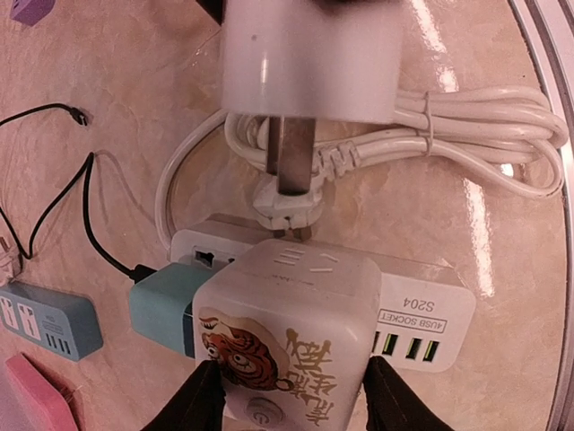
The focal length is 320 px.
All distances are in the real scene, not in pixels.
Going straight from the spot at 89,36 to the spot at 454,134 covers 0.27 m.
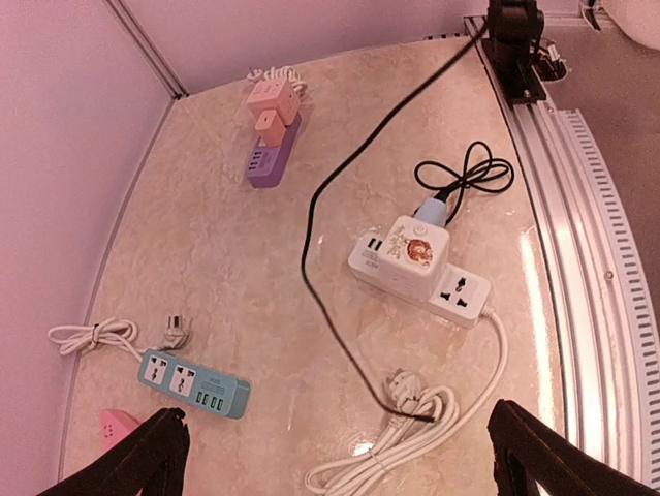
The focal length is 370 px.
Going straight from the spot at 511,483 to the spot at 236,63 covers 0.94 m.
